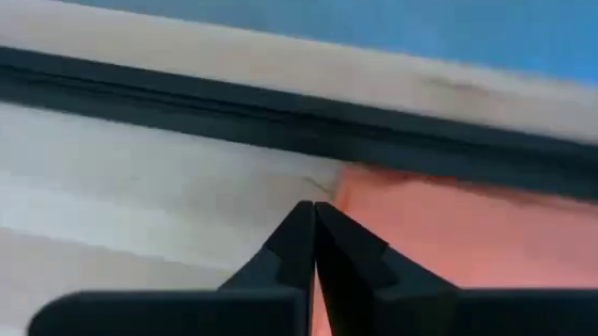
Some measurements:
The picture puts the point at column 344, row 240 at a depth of 78 mm.
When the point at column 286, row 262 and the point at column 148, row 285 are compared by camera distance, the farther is the point at column 148, row 285.
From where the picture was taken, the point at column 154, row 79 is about 125 mm away.
